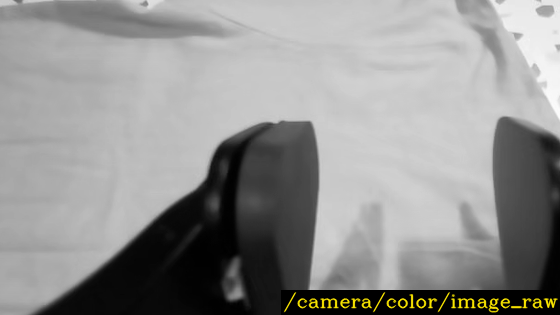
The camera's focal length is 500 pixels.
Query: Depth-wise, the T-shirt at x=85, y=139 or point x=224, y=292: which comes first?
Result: point x=224, y=292
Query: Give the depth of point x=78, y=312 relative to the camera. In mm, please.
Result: 71 millimetres
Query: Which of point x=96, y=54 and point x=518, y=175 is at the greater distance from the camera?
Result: point x=96, y=54
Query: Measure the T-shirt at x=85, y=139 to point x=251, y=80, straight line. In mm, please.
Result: 103 millimetres
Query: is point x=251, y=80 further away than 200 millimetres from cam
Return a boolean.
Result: true
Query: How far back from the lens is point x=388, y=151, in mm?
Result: 300 millimetres
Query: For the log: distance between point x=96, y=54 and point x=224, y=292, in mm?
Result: 304 millimetres
